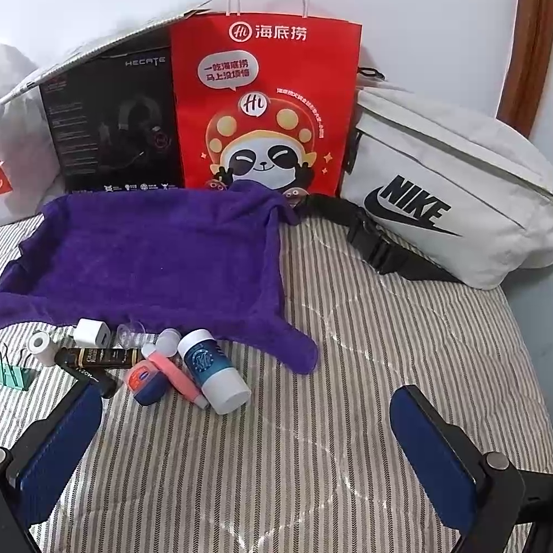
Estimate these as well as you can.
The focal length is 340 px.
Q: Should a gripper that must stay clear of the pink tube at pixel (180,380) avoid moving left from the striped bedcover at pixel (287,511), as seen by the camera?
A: Yes.
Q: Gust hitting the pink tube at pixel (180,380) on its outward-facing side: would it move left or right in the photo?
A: Right.
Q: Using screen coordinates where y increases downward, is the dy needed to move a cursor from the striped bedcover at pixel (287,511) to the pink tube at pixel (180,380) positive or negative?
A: Negative.
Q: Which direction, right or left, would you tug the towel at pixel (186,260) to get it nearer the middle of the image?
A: Right.
